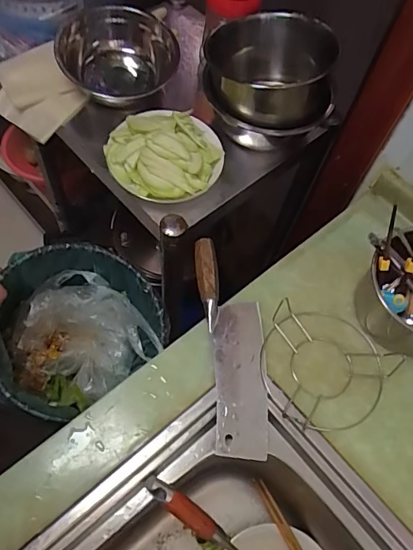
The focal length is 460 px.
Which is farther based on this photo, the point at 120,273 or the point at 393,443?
the point at 120,273

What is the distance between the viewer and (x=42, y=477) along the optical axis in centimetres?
51.2

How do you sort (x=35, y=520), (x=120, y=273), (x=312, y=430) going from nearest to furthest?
1. (x=35, y=520)
2. (x=312, y=430)
3. (x=120, y=273)

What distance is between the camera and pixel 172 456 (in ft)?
1.767

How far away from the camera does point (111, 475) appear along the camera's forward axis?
515mm

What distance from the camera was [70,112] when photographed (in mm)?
786

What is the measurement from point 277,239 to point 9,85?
0.674 metres

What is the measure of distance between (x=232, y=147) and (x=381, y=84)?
246mm

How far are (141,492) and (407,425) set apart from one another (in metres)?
0.331

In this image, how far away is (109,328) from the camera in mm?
723

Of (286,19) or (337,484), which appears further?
(286,19)

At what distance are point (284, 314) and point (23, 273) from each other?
36.4 cm

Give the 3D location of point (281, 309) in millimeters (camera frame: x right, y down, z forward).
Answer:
(98, 45, 600)

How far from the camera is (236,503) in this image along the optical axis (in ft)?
2.280

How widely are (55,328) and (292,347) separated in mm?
392

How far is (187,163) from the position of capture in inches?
26.67

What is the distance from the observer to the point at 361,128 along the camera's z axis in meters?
0.778

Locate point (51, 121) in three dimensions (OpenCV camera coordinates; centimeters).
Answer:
(-26.1, -25.8, 77.0)

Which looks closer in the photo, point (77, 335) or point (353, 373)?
point (353, 373)

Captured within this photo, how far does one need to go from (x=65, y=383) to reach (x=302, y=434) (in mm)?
392

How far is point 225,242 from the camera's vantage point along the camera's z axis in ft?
4.065

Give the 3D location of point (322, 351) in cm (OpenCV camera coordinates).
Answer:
(15.2, 10.0, 60.4)

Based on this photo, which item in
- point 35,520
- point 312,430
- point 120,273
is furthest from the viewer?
point 120,273
